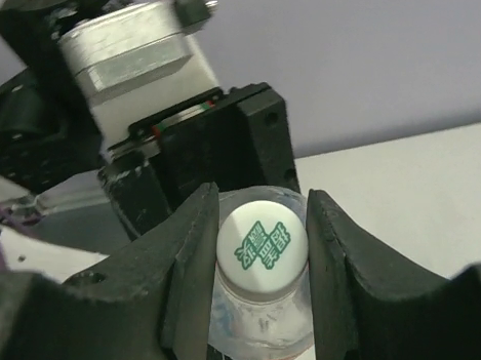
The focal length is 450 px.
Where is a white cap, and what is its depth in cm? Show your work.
Position in the image: (261, 236)
Edge pixels: (262, 200), (262, 300)
Apparent size = 300 − 200 = 100 px
Actual size ≈ 2.9 cm
Depth = focal length × actual size / apparent size = 450 × 2.9 / 100 = 13.1 cm
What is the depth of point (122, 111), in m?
0.20
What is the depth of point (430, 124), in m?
0.85
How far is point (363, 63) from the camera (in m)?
0.70
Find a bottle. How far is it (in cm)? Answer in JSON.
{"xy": [261, 326], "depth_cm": 15.6}
